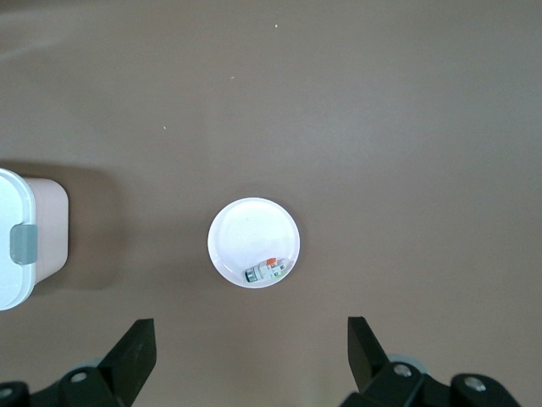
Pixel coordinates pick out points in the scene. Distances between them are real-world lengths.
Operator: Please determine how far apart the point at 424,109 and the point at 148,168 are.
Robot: ~56.2 cm
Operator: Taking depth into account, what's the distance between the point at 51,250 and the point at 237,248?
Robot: ~34.8 cm
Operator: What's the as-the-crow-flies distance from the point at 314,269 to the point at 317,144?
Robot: ~25.4 cm
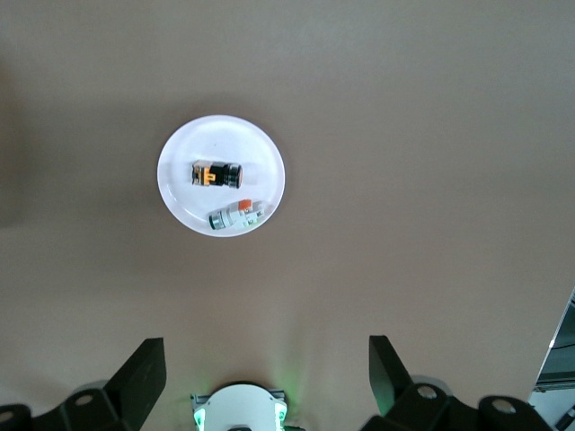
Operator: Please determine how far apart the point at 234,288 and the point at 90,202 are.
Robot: ~26.6 cm
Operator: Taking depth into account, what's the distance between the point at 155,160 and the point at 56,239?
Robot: ~20.6 cm
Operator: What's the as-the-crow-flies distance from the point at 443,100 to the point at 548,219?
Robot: ~31.5 cm
